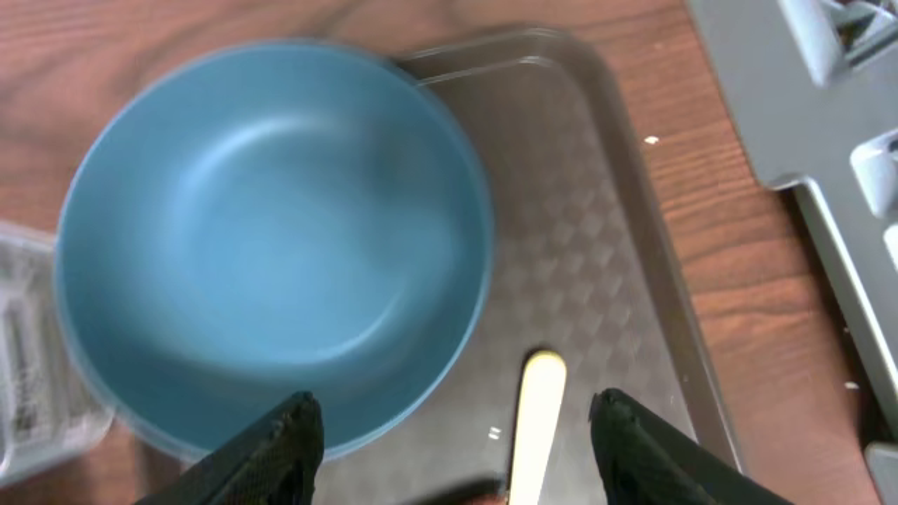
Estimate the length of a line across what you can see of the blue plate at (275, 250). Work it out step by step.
True size ≈ 21.0 cm
Edge pixels: (58, 250), (490, 250)
Size in pixels = 490 − 58 = 432 px
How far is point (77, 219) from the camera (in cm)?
22.5
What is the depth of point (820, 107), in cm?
22.8
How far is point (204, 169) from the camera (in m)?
0.265
